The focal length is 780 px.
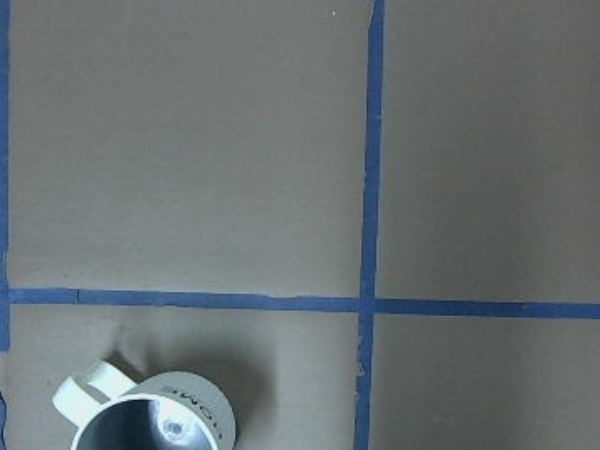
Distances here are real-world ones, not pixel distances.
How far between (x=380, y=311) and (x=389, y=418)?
72mm

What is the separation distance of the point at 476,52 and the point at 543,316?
175 millimetres

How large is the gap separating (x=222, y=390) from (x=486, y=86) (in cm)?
26.1

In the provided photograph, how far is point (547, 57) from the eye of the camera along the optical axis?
0.507 meters

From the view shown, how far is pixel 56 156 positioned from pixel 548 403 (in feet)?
1.181

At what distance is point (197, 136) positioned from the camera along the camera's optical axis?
0.512 metres

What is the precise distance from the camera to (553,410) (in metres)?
0.502

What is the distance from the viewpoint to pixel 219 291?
510mm

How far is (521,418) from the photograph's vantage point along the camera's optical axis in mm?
502

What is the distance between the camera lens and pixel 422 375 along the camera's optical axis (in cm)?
50.5

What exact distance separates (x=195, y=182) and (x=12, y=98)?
131 millimetres

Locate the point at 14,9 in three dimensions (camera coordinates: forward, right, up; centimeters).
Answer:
(51.7, -18.4, 13.9)

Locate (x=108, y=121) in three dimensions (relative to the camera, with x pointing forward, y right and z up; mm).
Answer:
(514, -124, 67)

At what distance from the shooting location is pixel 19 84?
0.516 m

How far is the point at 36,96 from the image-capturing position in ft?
1.693

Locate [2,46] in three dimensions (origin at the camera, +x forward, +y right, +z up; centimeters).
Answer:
(51.7, -19.2, 11.5)

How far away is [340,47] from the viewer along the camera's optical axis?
51.1 centimetres

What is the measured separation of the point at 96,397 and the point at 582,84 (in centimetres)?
35.8
